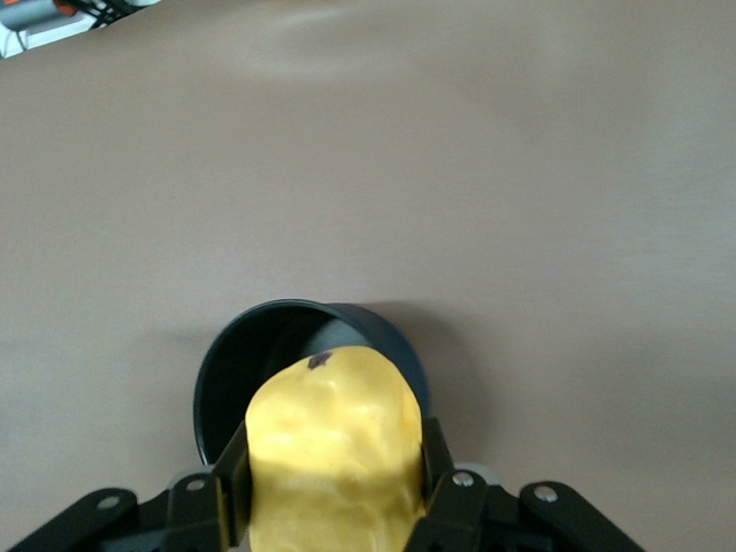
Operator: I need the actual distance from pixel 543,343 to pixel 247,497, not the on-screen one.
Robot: 26cm
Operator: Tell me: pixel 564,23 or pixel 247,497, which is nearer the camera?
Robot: pixel 247,497
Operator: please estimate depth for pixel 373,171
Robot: 38cm
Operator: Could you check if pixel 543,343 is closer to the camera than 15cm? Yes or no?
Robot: no
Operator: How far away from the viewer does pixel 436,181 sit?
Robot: 36cm
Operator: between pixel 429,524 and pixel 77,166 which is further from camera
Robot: pixel 77,166
